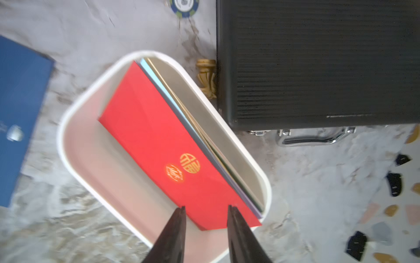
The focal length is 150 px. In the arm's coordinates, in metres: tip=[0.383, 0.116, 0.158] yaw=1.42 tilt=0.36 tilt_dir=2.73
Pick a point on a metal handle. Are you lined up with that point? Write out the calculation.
Metal handle: pixel (313, 138)
Going straight down, the gripper lands at: (201, 170)
Offset right in the image: about 0.195 m
Offset up in the image: about 0.022 m
Image right, in the arm's axes = (cos(yaw), sin(yaw)) = (cos(1.42), sin(1.42)) = (0.150, 0.989)
Image up, in the arm's axes = (-sin(yaw), cos(yaw)) = (-0.989, 0.150)
Move = offset right * image right + offset up * image up = 0.195 * (0.150, 0.989) + 0.022 * (-0.989, 0.150) = (0.007, 0.196) m
Goal = tip + move = (0.383, 0.116) + (0.007, 0.196) = (0.390, 0.312) m
Length of the move = sqrt(0.007^2 + 0.196^2) = 0.196 m
Lined up (within 0.02 m)? 0.196 >= 0.02, so no
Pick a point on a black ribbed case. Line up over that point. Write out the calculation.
Black ribbed case: pixel (318, 68)
Going straight down, the gripper lands at: (201, 170)
Offset right in the image: about 0.136 m
Offset up in the image: about 0.111 m
Image right, in the arm's axes = (cos(yaw), sin(yaw)) = (cos(1.42), sin(1.42)) = (0.150, 0.989)
Image up, in the arm's axes = (-sin(yaw), cos(yaw)) = (-0.989, 0.150)
Move = offset right * image right + offset up * image up = 0.136 * (0.150, 0.989) + 0.111 * (-0.989, 0.150) = (-0.089, 0.151) m
Goal = tip + move = (0.383, 0.116) + (-0.089, 0.151) = (0.294, 0.267) m
Length of the move = sqrt((-0.089)^2 + 0.151^2) = 0.175 m
Lined up before the move (within 0.02 m)? 0.175 >= 0.02, so no
